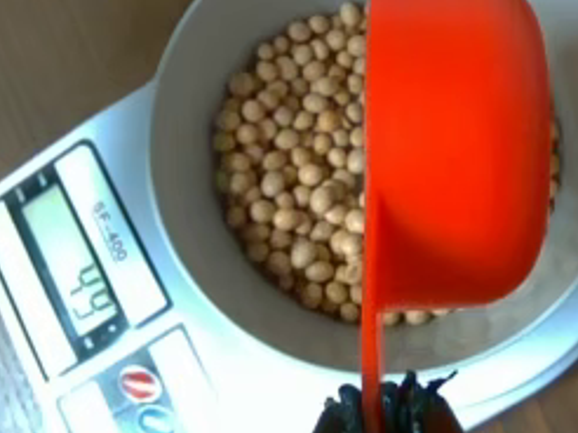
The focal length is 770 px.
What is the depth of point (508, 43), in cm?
12.1
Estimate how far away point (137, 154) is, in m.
0.26
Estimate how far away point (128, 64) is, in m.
0.29
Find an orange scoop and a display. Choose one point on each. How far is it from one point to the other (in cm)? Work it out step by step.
Orange scoop: pixel (456, 69), depth ≈ 11.6 cm
Display: pixel (76, 276), depth ≈ 26.4 cm
Difference in the image plane ≈ 12.4 cm
Depth difference = 26.4 - 11.6 = 14.8 cm
Total distance = √(difference in the image plane² + depth difference²) = √(12.4² + 14.8²) = 19.3 cm
